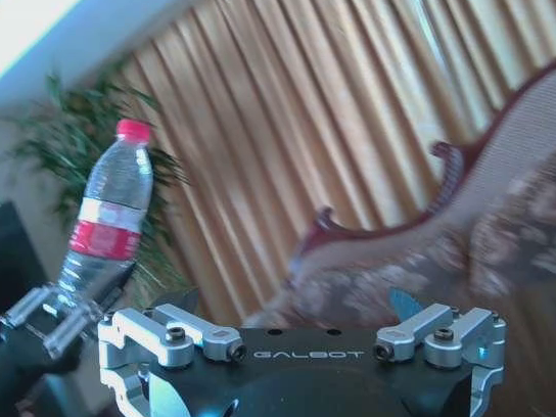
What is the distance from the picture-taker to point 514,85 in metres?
1.89

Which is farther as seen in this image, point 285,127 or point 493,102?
point 285,127

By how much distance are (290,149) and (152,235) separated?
3.101ft

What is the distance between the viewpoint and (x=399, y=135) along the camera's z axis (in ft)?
7.06

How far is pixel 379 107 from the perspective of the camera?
215.6cm

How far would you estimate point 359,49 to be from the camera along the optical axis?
2132 millimetres

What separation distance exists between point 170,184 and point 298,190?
786 millimetres

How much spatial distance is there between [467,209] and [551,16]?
3.446 feet

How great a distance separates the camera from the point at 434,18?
1.96 metres

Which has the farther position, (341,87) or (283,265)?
(283,265)

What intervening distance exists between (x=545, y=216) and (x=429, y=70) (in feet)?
3.51

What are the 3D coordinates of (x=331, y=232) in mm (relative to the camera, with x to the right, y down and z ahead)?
(246, 110, 1845)

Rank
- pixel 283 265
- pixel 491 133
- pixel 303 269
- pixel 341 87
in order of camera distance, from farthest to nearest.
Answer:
1. pixel 283 265
2. pixel 341 87
3. pixel 303 269
4. pixel 491 133

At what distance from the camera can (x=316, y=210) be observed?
243.0 centimetres

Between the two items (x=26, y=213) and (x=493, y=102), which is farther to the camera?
(x=26, y=213)

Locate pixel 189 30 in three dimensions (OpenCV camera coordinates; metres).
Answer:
(-0.563, -1.137, 2.511)

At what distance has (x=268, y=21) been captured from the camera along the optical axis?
2304mm

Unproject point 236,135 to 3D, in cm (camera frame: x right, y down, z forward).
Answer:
(-26.4, -46.7, 254.0)

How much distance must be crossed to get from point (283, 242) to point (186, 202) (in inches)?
29.63

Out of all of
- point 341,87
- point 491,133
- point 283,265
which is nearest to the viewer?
point 491,133

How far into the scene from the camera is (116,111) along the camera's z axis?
2.23m

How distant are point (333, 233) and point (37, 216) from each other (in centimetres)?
196.6

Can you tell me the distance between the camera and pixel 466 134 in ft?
6.57
